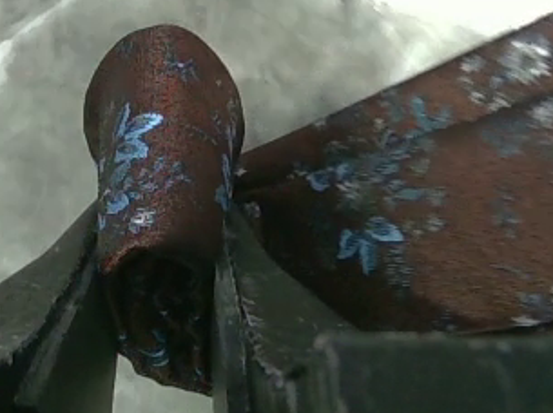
Prompt: Give me the range from the camera to the spot at pixel (512, 13). In m, please. Round it.
Response: 0.12

Prompt: Give me the range from the camera to the small roll at (165, 169). In m, please. Round it.
Response: 0.10

Prompt: Give me the range from the camera to the spot at pixel (501, 383). In m, please. Round it.
Response: 0.03

